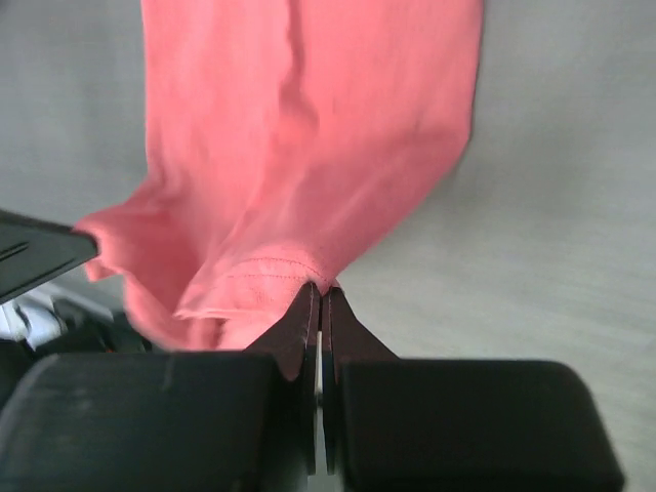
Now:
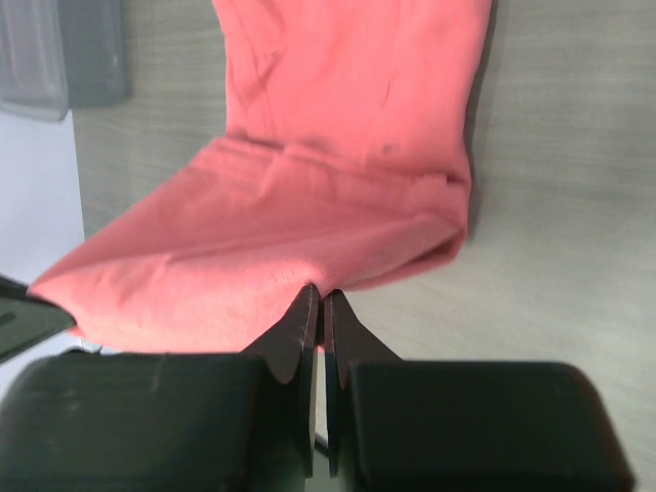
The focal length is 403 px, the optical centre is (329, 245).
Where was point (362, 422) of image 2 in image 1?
on the gripper
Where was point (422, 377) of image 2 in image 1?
on the gripper
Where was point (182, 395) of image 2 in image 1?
on the gripper
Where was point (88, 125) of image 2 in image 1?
out of view
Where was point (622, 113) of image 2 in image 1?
out of view
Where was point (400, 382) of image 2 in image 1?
on the gripper
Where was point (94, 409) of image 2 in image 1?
on the gripper
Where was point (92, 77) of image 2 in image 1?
out of view
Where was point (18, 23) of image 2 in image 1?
out of view
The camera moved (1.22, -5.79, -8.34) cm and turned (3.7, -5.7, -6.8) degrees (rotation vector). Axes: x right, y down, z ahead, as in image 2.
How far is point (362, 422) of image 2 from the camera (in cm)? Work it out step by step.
Match in image 1: it moves with the camera, so can't triangulate
Depth ≈ 3.2 cm
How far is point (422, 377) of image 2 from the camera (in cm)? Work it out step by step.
Match in image 1: it moves with the camera, so can't triangulate
Depth ≈ 3.4 cm
